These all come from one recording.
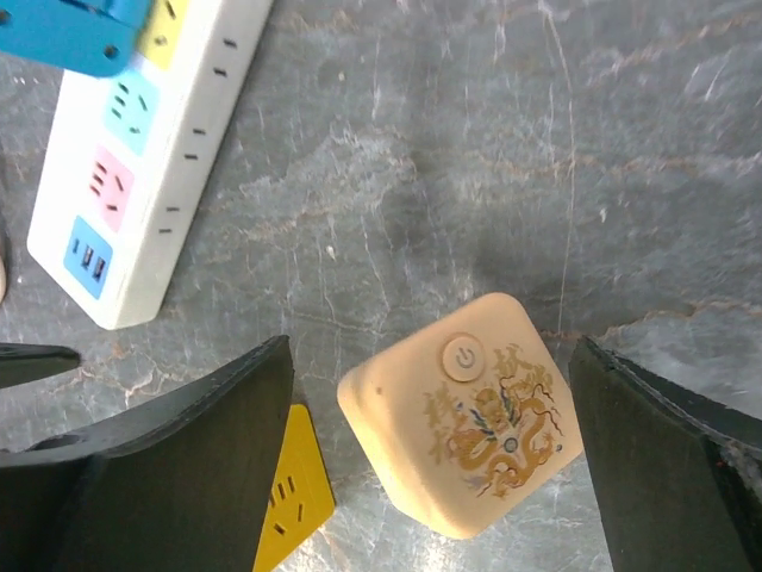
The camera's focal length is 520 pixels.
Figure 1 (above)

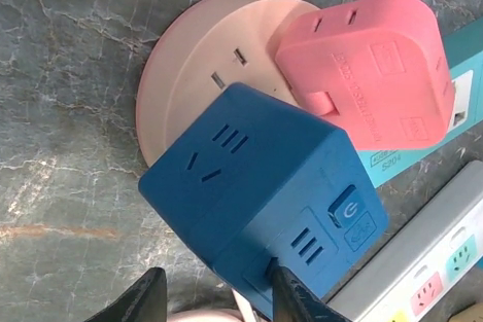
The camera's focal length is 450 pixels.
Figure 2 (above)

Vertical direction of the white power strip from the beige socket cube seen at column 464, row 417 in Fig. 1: up
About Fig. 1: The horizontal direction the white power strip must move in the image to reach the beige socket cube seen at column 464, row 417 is right.
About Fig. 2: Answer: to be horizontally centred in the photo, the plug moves left.
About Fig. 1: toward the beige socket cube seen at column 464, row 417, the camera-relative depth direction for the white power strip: closer
